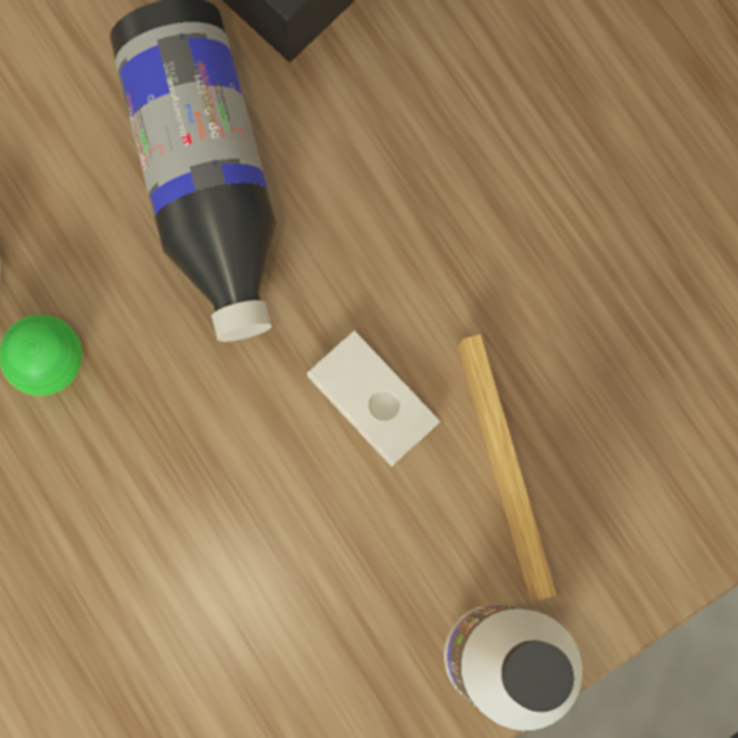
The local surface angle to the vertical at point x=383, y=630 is 90 degrees.
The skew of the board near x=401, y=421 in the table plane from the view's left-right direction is 47 degrees.
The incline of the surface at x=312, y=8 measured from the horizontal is 90 degrees.
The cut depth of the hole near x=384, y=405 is 7 millimetres.
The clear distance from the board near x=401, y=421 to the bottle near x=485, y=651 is 89 millimetres.
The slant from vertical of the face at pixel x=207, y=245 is 58 degrees.
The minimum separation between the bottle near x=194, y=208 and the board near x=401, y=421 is 33 millimetres.
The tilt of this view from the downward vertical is 10 degrees.
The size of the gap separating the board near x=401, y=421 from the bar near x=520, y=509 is 23 millimetres.
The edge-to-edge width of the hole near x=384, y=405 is 18 millimetres.
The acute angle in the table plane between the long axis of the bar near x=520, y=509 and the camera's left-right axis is 75 degrees.
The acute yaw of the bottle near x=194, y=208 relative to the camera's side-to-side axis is 75 degrees.
